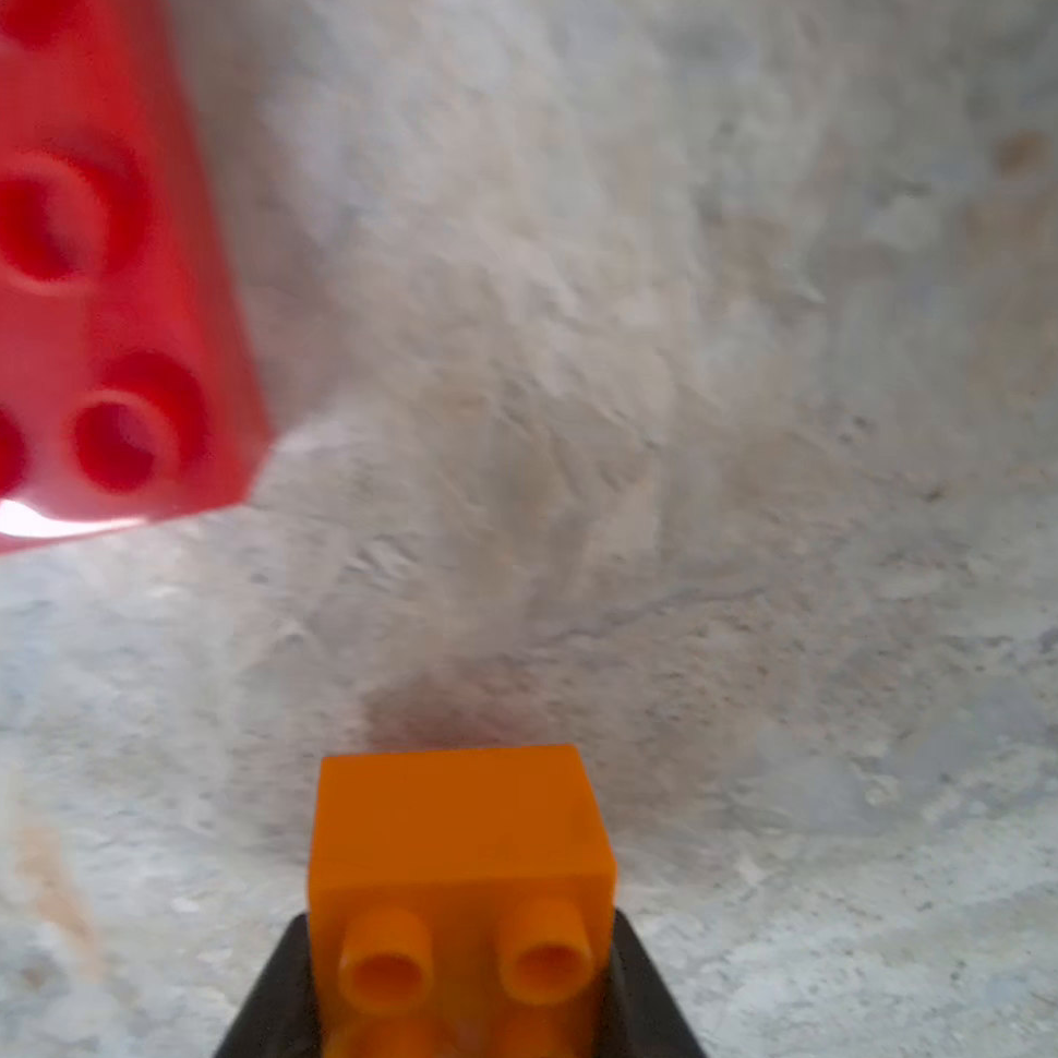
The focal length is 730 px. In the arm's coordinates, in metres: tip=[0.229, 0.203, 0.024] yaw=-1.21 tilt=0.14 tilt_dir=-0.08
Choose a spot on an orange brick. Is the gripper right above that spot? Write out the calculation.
Orange brick: pixel (459, 843)
Spot straight below the gripper: (450, 943)
Offset right in the picture ≈ 0.000 m
Offset up in the picture ≈ 0.022 m
Picture right, in the arm's axes = (cos(yaw), sin(yaw)) = (cos(-1.21), sin(-1.21)) = (0.353, -0.936)
Picture up, in the arm's axes = (-sin(yaw), cos(yaw)) = (0.936, 0.353)
Move = offset right * picture right + offset up * picture up = 0.000 * (0.353, -0.936) + 0.022 * (0.936, 0.353) = (0.021, 0.008) m
Goal = tip + move = (0.229, 0.203) + (0.021, 0.008) = (0.250, 0.211) m
Length of the move = sqrt(0.021^2 + 0.008^2) = 0.022 m
Lined up (within 0.02 m)? 0.022 >= 0.02, so no
